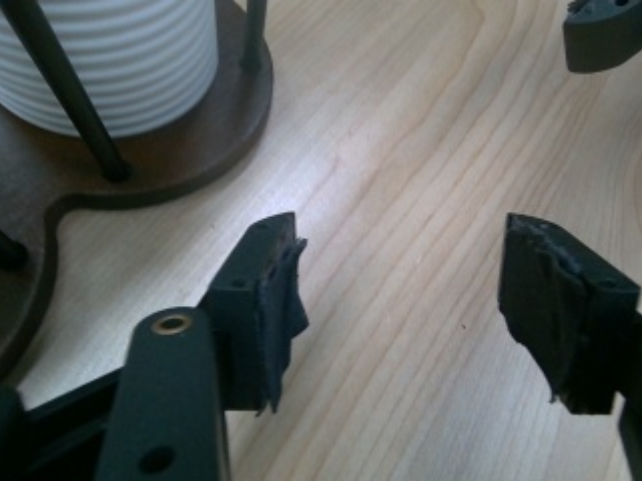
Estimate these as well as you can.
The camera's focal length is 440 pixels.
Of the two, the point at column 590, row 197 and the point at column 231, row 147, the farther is the point at column 590, row 197.
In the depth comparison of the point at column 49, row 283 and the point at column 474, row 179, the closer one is the point at column 49, row 283.
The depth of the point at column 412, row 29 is twenty-one centimetres.
